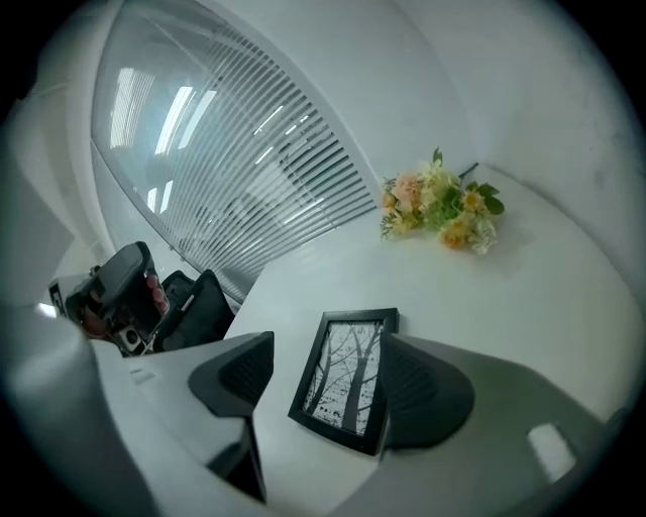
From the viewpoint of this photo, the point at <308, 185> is 42.0 centimetres away.
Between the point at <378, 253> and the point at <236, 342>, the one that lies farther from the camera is the point at <378, 253>.
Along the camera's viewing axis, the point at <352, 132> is 31.1 centimetres out.
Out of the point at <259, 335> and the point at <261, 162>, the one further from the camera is the point at <261, 162>.
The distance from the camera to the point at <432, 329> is 13.6 centimetres.
